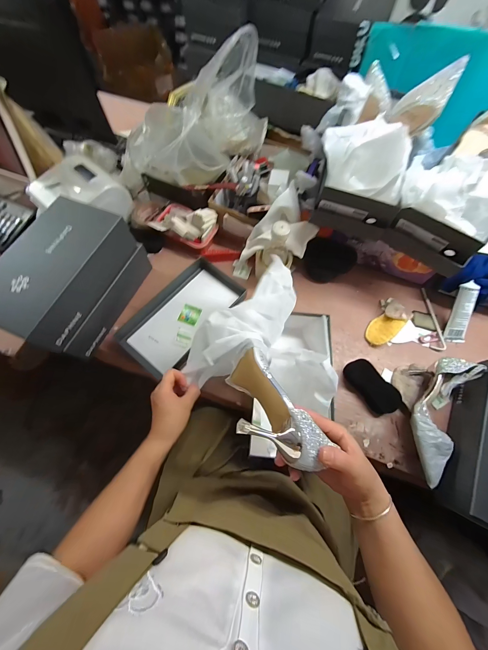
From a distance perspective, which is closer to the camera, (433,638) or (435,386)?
(433,638)

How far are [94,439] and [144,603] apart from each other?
3.863 ft

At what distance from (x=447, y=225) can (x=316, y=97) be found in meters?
0.512

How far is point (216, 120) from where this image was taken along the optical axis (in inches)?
25.55

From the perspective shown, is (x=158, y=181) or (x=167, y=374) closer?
(x=167, y=374)

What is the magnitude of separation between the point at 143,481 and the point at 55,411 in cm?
110.4

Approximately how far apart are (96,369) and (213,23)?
133.7cm

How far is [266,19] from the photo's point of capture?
73.2 cm

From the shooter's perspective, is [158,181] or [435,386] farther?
[158,181]

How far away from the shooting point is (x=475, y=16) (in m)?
0.477

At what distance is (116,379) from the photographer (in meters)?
1.225

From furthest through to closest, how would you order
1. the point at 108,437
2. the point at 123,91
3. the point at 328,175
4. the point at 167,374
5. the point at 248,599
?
the point at 123,91, the point at 108,437, the point at 328,175, the point at 167,374, the point at 248,599

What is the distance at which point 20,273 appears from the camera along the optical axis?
47.7cm

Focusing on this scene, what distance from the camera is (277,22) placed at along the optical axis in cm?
73.2

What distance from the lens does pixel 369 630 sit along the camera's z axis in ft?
0.721

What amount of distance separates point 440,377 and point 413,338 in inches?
5.22

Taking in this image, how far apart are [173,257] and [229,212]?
47.3cm

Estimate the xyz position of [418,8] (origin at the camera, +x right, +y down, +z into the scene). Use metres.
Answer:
(0.337, -0.612, 0.499)

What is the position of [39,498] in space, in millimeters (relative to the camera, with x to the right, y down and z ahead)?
(-862, 730, 1086)

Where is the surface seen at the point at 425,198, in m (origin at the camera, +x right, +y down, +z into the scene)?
(0.327, -0.227, 0.465)

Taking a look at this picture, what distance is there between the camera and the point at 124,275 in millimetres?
620

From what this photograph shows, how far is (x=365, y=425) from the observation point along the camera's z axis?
0.563 meters

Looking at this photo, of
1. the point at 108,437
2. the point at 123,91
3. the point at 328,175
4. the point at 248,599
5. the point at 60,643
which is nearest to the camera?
the point at 60,643
